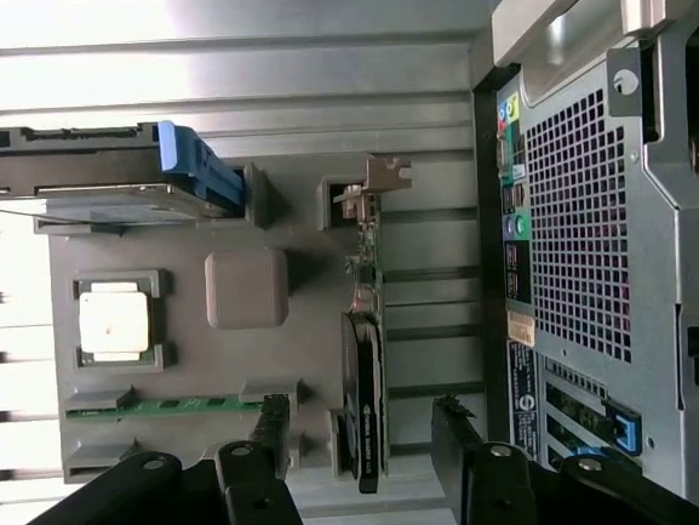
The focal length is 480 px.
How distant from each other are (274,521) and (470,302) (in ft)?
0.869

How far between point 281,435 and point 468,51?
284 millimetres

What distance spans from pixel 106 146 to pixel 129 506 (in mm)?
121

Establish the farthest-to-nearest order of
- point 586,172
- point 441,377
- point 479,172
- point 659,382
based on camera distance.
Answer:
1. point 441,377
2. point 479,172
3. point 586,172
4. point 659,382

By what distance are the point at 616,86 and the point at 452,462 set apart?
0.140 meters

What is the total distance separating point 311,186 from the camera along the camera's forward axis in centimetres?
31.3

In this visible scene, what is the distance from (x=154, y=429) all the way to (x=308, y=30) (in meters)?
0.283

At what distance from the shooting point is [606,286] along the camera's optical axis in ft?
0.651

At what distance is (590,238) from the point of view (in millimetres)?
207

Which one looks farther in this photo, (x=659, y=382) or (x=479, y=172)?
(x=479, y=172)

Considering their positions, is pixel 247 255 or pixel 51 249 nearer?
pixel 247 255

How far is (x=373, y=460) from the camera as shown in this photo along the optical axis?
0.242 m

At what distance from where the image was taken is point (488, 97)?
301 millimetres

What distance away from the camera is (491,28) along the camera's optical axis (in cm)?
26.7

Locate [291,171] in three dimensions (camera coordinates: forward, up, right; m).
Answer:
(0.313, 0.060, -0.038)

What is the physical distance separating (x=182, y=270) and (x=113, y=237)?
0.049 metres

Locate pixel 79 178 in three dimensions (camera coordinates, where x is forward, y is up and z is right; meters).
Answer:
(0.158, 0.028, -0.091)

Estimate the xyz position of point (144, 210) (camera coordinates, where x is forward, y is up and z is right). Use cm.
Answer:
(22.0, 2.4, -9.6)

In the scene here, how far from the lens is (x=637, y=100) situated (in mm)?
169

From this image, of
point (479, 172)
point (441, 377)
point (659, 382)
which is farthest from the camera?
point (441, 377)

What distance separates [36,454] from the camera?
31.5 centimetres

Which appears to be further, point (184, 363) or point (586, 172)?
point (184, 363)

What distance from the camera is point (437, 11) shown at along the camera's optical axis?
12.42 inches
